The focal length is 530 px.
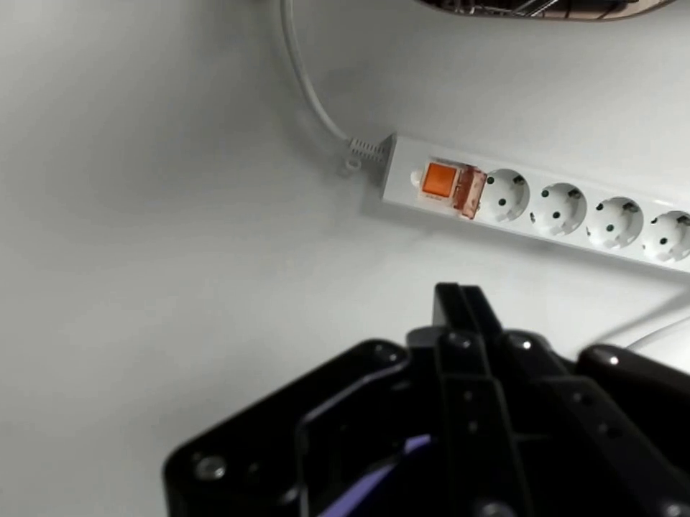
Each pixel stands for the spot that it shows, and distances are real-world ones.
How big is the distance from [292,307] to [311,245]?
0.194 feet

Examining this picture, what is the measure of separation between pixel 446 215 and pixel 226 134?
0.180 m

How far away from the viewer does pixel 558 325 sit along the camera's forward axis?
0.441 m

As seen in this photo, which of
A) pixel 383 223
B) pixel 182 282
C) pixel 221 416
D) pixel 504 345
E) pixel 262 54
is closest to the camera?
pixel 504 345

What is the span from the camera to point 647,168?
39.4cm

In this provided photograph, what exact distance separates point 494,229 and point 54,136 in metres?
0.354

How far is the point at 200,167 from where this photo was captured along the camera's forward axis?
16.64 inches

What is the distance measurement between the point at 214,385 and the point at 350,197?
218 mm

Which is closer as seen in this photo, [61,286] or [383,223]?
[383,223]

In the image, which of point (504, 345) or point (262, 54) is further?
point (262, 54)

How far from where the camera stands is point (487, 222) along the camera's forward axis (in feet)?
1.258

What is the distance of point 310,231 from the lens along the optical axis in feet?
1.420

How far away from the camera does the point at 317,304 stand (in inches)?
17.88

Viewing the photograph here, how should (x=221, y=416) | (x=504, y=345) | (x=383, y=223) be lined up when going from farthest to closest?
1. (x=221, y=416)
2. (x=383, y=223)
3. (x=504, y=345)

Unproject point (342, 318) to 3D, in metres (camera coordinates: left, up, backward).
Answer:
(0.002, -0.052, -0.456)

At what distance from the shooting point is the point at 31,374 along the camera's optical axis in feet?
1.640

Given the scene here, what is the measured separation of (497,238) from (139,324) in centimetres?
31.9

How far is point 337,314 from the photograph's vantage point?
456mm

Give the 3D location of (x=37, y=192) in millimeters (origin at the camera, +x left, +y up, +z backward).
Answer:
(250, 54, -439)

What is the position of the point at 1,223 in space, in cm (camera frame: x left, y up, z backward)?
(28.5, 2.9, -45.2)

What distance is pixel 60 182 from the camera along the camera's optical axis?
43.5cm

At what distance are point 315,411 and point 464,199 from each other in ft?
0.992
